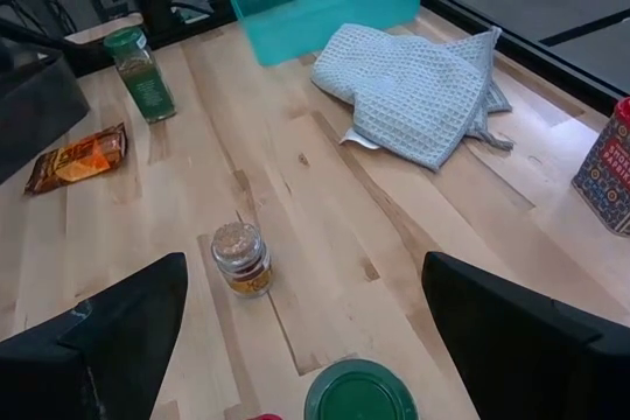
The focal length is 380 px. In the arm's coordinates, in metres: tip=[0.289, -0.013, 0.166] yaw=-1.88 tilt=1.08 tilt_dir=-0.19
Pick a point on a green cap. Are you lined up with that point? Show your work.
Green cap: at (356, 392)
Spot straight below the gripper: (339, 360)
Offset right in the image ≈ 0.006 m
Offset up in the image ≈ -0.014 m
Image right, in the arm's axes = (cos(yaw), sin(yaw)) = (cos(-1.88), sin(-1.88)) = (-0.304, -0.953)
Image up, in the arm's axes = (-sin(yaw), cos(yaw)) = (0.953, -0.304)
Move = offset right × image right + offset up × image up = 0.006 × (-0.304, -0.953) + (-0.014) × (0.953, -0.304) = (-0.015, -0.001) m
Goal = tip + move = (0.289, -0.013) + (-0.015, -0.001) = (0.274, -0.014) m
Distance to move = √((-0.015)² + (-0.001)²) = 0.015 m
Lined up (within 0.02 m)? 0.015 < 0.02, so yes
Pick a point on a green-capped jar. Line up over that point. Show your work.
Green-capped jar: at (125, 44)
Spot straight below the gripper: (339, 360)
Offset right in the image ≈ -0.202 m
Offset up in the image ≈ 0.350 m
Image right, in the arm's axes = (cos(yaw), sin(yaw)) = (cos(-1.88), sin(-1.88)) = (-0.304, -0.953)
Image up, in the arm's axes = (-sin(yaw), cos(yaw)) = (0.953, -0.304)
Move = offset right × image right + offset up × image up = -0.202 × (-0.304, -0.953) + 0.350 × (0.953, -0.304) = (0.395, 0.086) m
Goal = tip + move = (0.289, -0.013) + (0.395, 0.086) = (0.684, 0.073) m
Distance to move = √(0.395² + 0.086²) = 0.404 m
Already lined up (within 0.02 m)? 0.404 ≥ 0.02, so no
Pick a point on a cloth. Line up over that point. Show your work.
Cloth: at (418, 86)
Spot straight below the gripper: (339, 360)
Offset right in the image ≈ 0.104 m
Offset up in the image ≈ 0.301 m
Image right, in the arm's axes = (cos(yaw), sin(yaw)) = (cos(-1.88), sin(-1.88)) = (-0.304, -0.953)
Image up, in the arm's axes = (-sin(yaw), cos(yaw)) = (0.953, -0.304)
Move = offset right × image right + offset up × image up = 0.104 × (-0.304, -0.953) + 0.301 × (0.953, -0.304) = (0.255, -0.191) m
Goal = tip + move = (0.289, -0.013) + (0.255, -0.191) = (0.544, -0.204) m
Distance to move = √(0.255² + (-0.191)²) = 0.319 m
Already lined up (within 0.02 m)? 0.319 ≥ 0.02, so no
